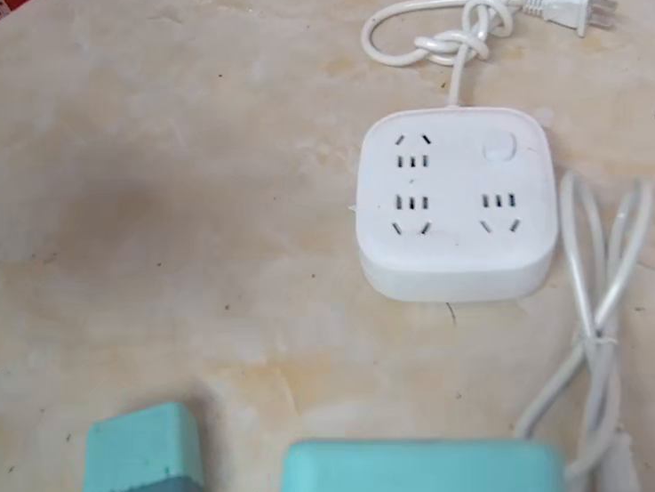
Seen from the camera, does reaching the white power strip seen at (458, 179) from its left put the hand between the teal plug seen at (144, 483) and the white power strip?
yes
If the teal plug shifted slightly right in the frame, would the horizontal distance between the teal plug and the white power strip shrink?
yes
